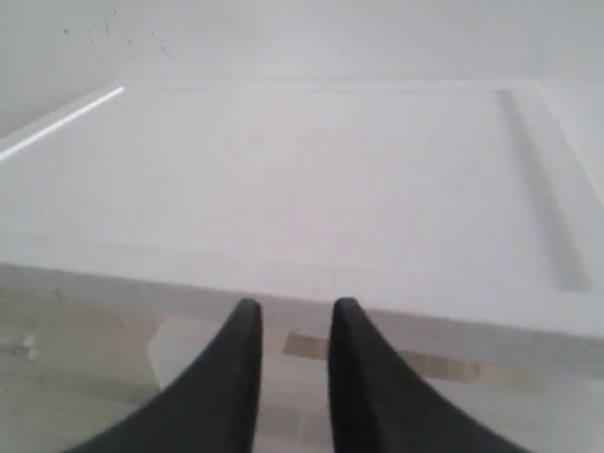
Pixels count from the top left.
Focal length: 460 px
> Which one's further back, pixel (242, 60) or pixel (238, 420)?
pixel (242, 60)
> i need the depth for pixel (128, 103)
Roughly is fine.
386 millimeters
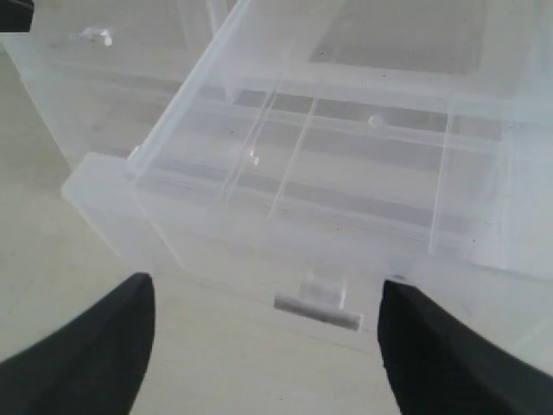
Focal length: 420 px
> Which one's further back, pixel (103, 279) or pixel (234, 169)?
pixel (103, 279)
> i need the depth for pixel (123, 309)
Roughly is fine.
94 millimeters
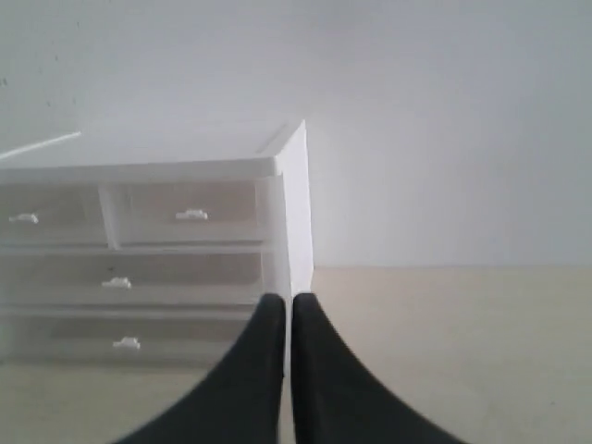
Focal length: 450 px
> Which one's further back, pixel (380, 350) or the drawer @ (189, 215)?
pixel (380, 350)
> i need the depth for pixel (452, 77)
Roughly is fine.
599 millimeters
